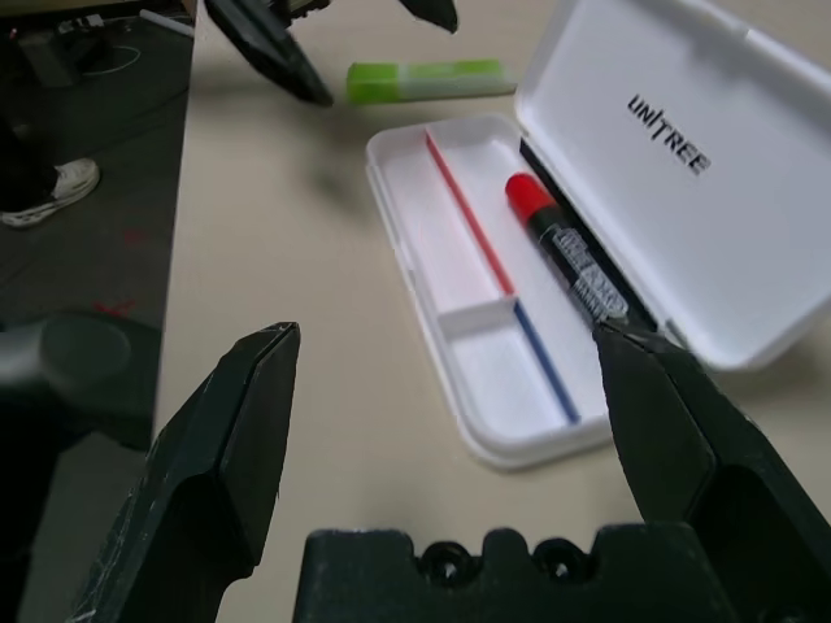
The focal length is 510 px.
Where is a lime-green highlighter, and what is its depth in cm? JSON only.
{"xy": [373, 83], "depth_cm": 33.1}
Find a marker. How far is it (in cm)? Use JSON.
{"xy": [561, 243], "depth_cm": 22.4}
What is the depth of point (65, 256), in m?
1.20
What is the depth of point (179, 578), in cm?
7.2
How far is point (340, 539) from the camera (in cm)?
6.2
